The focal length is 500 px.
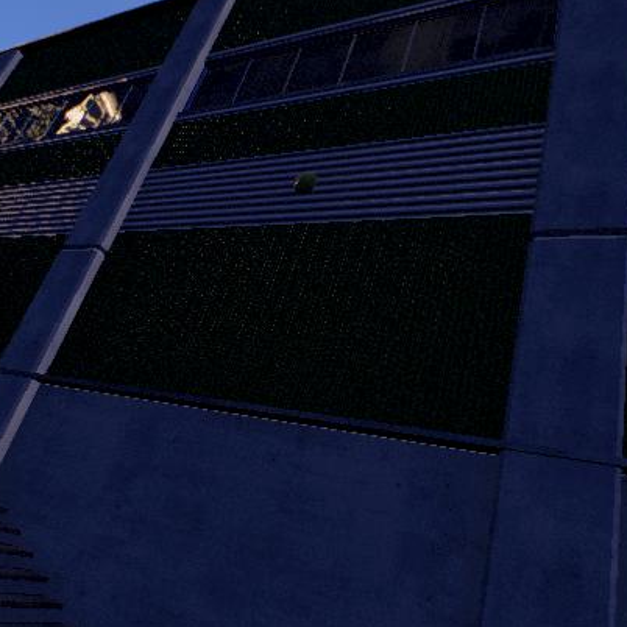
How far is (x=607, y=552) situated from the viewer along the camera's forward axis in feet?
12.6

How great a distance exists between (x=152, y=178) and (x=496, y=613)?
8.97m

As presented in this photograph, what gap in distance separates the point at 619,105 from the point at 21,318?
9.76m

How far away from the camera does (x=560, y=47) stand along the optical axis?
701 cm

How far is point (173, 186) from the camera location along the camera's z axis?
936 centimetres

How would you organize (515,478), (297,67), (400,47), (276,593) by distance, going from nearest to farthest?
(515,478) → (276,593) → (400,47) → (297,67)

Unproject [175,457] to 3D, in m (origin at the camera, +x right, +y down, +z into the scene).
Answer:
(-1.75, 1.85, 6.23)

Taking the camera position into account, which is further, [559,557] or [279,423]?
[279,423]

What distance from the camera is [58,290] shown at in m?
8.73

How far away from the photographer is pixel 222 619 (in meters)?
4.93

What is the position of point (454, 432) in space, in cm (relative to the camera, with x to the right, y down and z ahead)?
(146, 125, 503)

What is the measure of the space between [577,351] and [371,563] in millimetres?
2880

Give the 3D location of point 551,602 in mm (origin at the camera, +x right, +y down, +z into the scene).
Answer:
(1924, 2345, 3793)

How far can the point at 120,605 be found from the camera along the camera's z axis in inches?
215

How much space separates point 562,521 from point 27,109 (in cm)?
1586

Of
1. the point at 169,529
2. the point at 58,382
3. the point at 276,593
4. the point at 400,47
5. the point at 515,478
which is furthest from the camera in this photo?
the point at 400,47

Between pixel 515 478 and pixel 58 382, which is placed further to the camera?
pixel 58 382

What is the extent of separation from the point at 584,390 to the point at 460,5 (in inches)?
283

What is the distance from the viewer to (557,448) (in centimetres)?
434

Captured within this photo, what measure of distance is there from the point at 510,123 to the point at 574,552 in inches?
215

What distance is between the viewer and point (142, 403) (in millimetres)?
6934

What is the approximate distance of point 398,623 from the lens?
4309 millimetres
